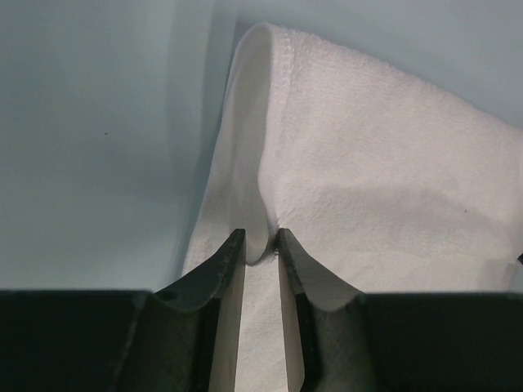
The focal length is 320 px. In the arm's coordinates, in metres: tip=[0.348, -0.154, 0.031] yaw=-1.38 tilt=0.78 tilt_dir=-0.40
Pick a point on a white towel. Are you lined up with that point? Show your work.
White towel: at (393, 179)
Going straight down, the gripper lands at: (260, 235)
Offset right in the picture ≈ 0.097 m
Offset up in the picture ≈ 0.015 m
Picture right, in the arm's axes = (cos(yaw), sin(yaw)) = (cos(-1.38), sin(-1.38)) = (0.190, -0.982)
Picture up, in the arm's axes = (-sin(yaw), cos(yaw)) = (0.982, 0.190)
Move = offset right × picture right + offset up × picture up = 0.097 × (0.190, -0.982) + 0.015 × (0.982, 0.190) = (0.033, -0.092) m
Target = tip + move = (0.348, -0.154) + (0.033, -0.092) = (0.381, -0.246) m
Length of the move = √(0.033² + (-0.092)²) = 0.098 m
Lined up (within 0.02 m)? 0.098 ≥ 0.02, so no
